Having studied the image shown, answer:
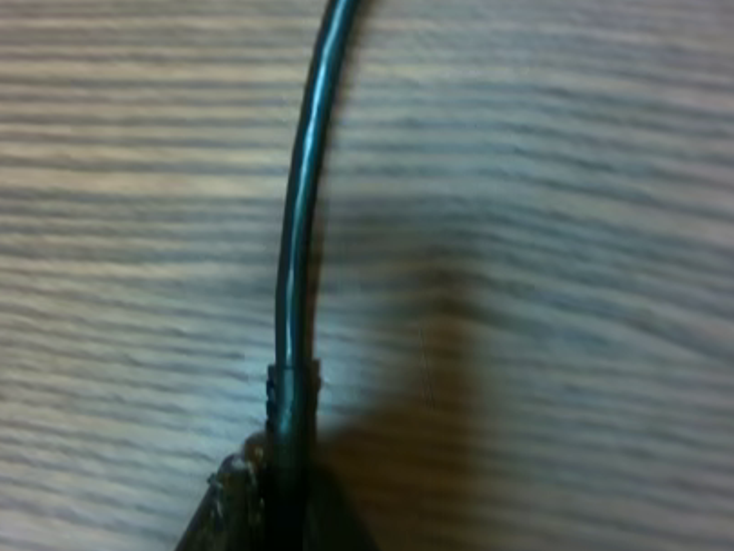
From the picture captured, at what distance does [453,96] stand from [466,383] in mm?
47

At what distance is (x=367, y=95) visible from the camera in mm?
100

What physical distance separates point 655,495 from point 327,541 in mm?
55

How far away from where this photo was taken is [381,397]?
0.096 metres

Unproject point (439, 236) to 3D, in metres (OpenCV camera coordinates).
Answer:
(0.011, -0.006, 0.098)

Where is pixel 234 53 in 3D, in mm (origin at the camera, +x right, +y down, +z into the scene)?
(-23, -39, 101)

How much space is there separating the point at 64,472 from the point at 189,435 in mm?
23

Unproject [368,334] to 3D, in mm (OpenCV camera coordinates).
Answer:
(0, 10, 97)

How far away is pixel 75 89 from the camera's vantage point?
101 mm

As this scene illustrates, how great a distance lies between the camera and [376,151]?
9.9 centimetres

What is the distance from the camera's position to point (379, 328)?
0.317 feet

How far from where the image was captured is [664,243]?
0.096m

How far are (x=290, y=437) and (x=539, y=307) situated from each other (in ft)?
0.145

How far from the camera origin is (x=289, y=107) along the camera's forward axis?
0.100m

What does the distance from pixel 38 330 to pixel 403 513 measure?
2.74 inches

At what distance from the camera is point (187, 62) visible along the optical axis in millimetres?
101

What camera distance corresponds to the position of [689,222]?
0.097 metres
